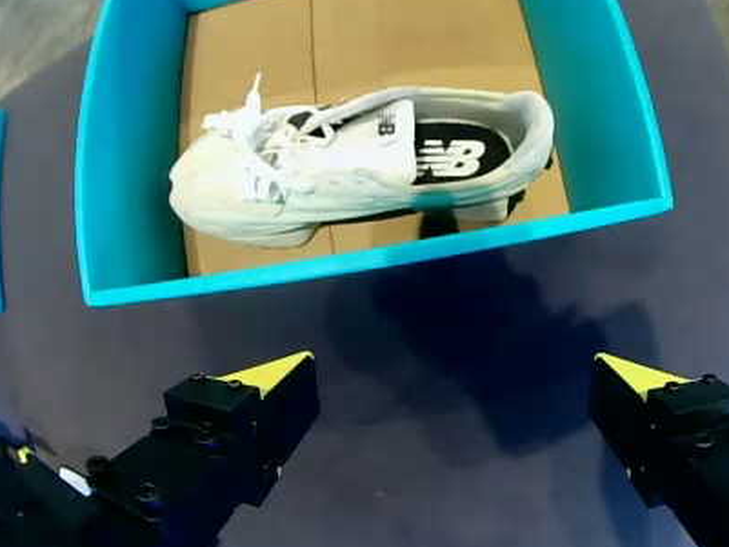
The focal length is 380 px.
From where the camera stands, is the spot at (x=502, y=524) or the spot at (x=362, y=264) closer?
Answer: spot at (x=362, y=264)
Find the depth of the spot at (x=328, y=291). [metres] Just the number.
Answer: 0.329
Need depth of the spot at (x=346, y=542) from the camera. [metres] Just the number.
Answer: 0.346
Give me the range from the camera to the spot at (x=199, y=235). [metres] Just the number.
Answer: 0.334
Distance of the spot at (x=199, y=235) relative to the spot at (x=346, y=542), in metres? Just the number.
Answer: 0.345
